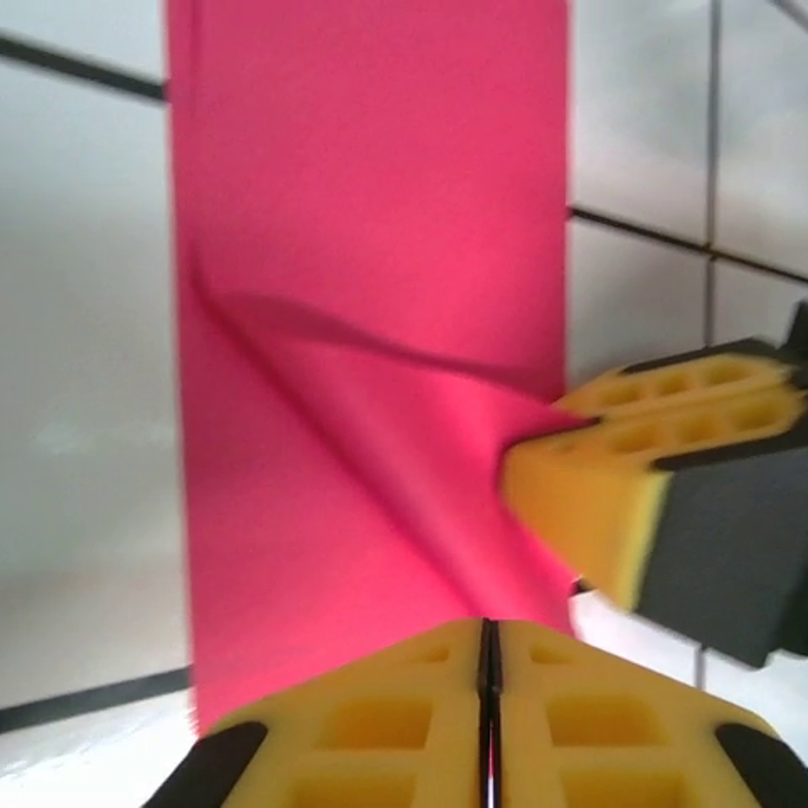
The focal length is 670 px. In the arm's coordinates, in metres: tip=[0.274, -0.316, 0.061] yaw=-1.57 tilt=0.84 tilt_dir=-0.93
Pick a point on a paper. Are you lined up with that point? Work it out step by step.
Paper: at (367, 253)
Going straight down, the gripper lands at: (318, 580)
Error right in the picture: about 0.010 m
Error up in the picture: about 0.066 m
Picture right, in the arm's axes = (cos(yaw), sin(yaw)) = (cos(-1.57), sin(-1.57)) = (0.001, -1.000)
Picture up, in the arm's axes = (-sin(yaw), cos(yaw)) = (1.000, 0.001)
Move = error right * picture right + error up * picture up = 0.010 * (0.001, -1.000) + 0.066 * (1.000, 0.001) = (0.066, -0.010) m
Goal = tip + move = (0.274, -0.316) + (0.066, -0.010) = (0.340, -0.326) m
Distance to move = sqrt(0.066^2 + (-0.010)^2) = 0.067 m
Lined up (within 0.02 m)? 0.067 >= 0.02, so no
